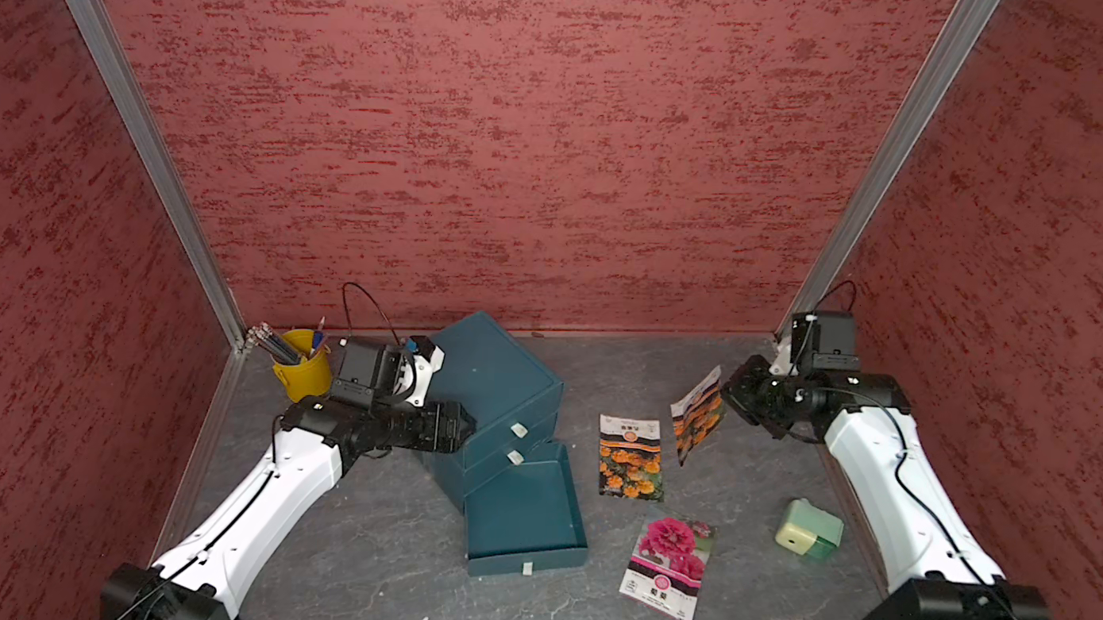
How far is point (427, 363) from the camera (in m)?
0.750
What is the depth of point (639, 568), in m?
0.910
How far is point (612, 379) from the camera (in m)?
1.163
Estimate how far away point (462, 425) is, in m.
0.756
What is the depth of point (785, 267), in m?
1.137
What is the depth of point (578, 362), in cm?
119.7
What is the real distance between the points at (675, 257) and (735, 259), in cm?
12.0
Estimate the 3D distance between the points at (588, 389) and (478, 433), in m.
0.414
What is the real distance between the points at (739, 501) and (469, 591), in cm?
48.7
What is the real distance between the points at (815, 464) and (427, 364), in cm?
76.1
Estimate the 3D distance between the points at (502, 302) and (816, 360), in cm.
67.8
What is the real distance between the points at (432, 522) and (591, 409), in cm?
37.8
